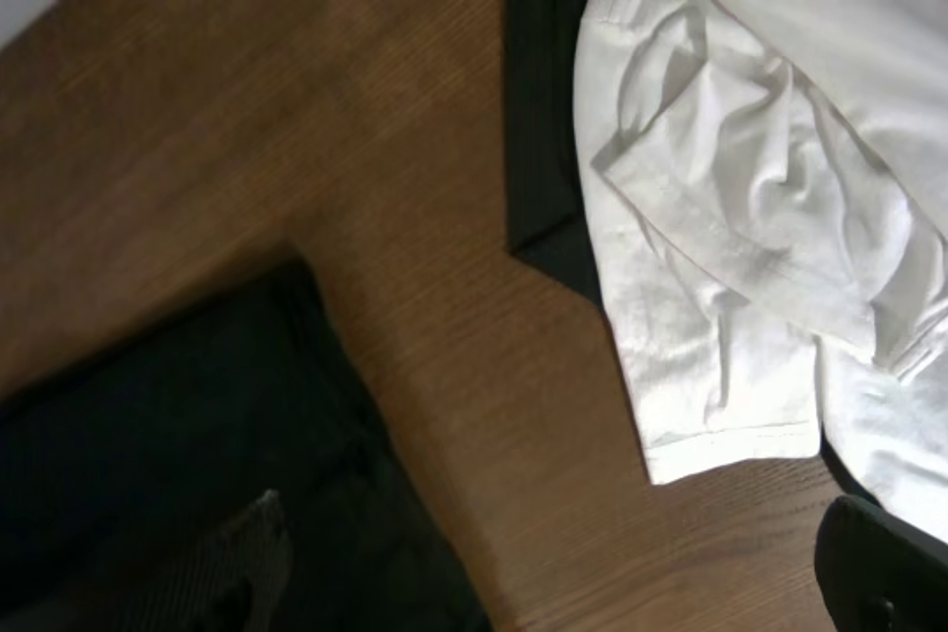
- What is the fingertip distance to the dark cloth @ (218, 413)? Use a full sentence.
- Right now, the dark cloth @ (218, 413) is 277 mm from the gripper tips.
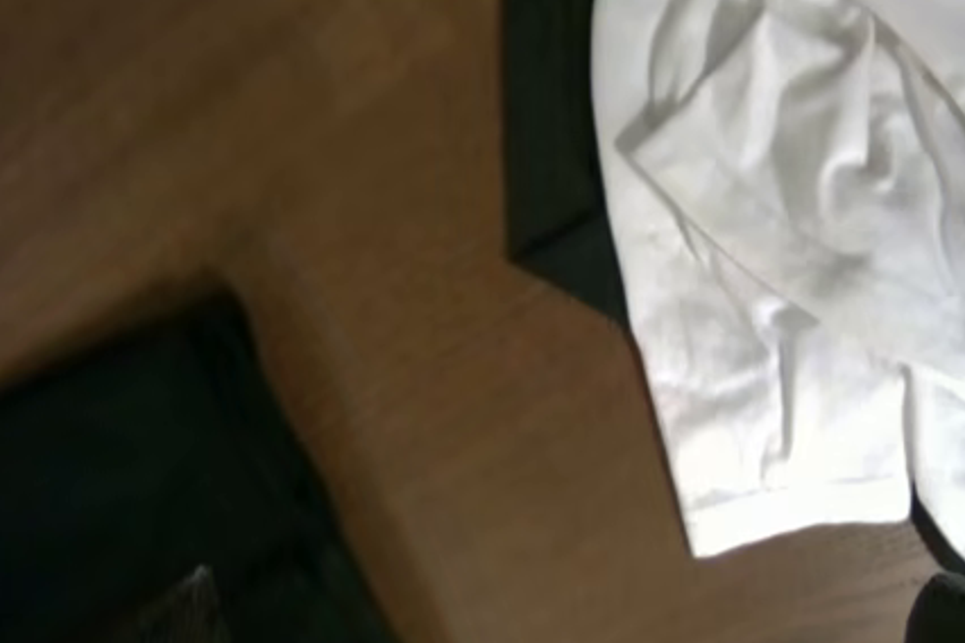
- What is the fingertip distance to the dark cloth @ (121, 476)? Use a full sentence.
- Right now, the dark cloth @ (121, 476) is 283 mm from the gripper tips.
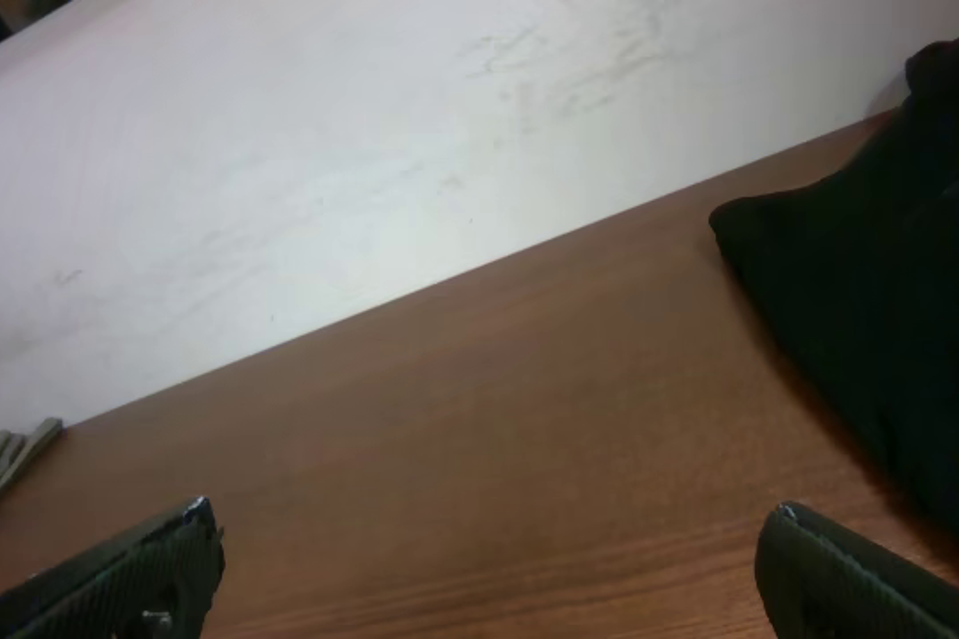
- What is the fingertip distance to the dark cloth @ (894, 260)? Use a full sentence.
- Right now, the dark cloth @ (894, 260) is 362 mm from the gripper tips.
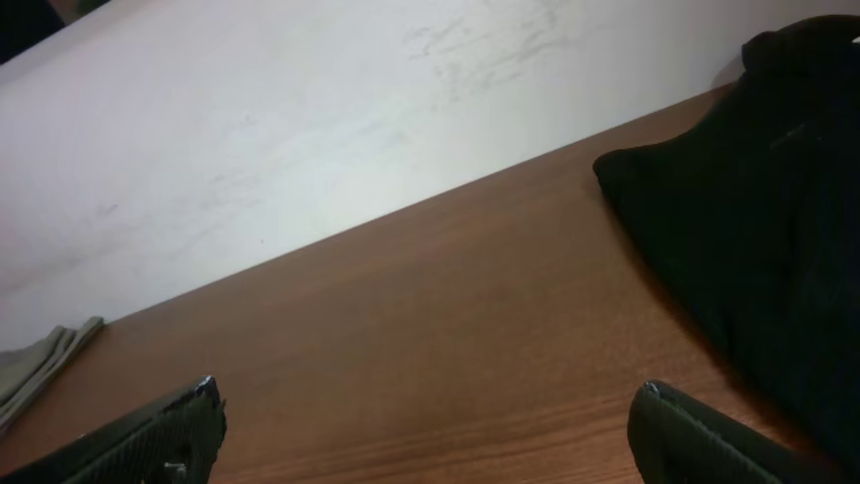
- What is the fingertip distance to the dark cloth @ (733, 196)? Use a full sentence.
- Right now, the dark cloth @ (733, 196) is 362 mm from the gripper tips.
